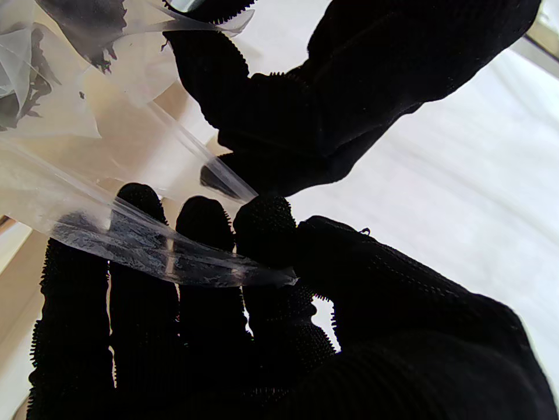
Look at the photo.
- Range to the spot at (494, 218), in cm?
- About 71.8 cm.
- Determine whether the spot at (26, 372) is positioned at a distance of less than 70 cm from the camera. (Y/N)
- Y.
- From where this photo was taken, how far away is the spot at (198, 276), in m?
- About 0.098 m.
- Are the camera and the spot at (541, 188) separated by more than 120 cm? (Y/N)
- N.
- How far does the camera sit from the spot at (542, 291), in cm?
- About 66.6 cm.
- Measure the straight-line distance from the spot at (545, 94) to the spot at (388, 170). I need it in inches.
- About 24.9 in.
